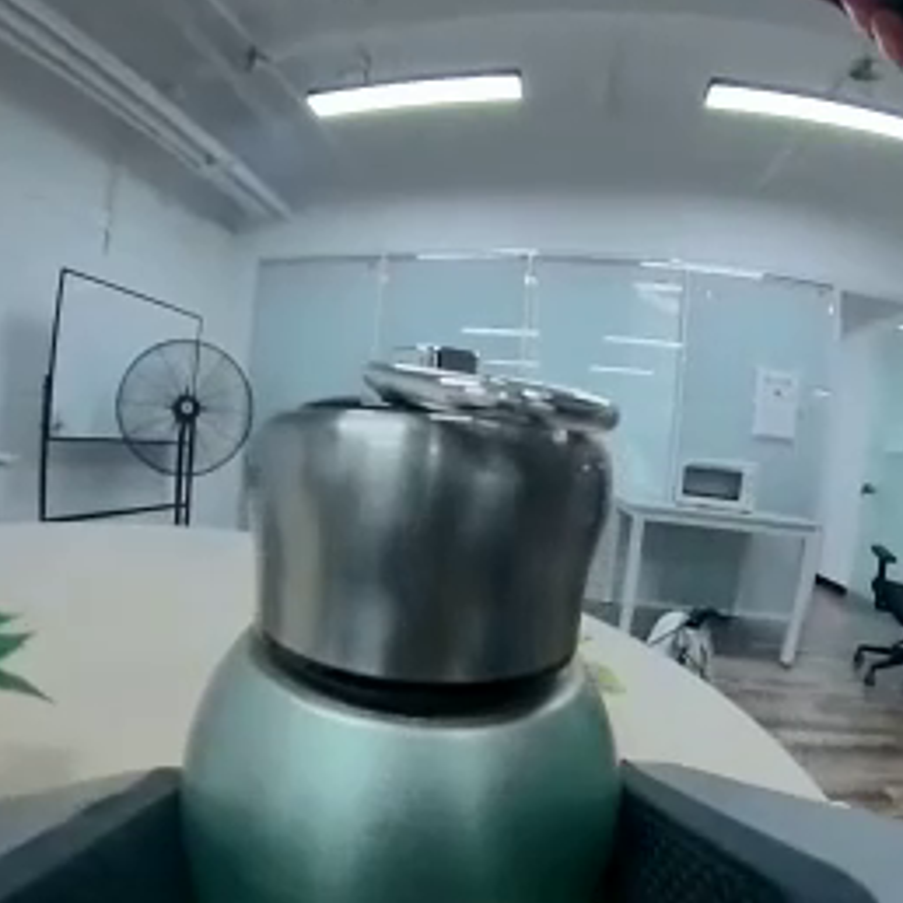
distance camera to the steel lid (centimetres): 9
the steel lid est. width (centimetres): 6
distance from the green bottle at (x=407, y=876) to the steel lid at (x=428, y=540) (centimetres): 6
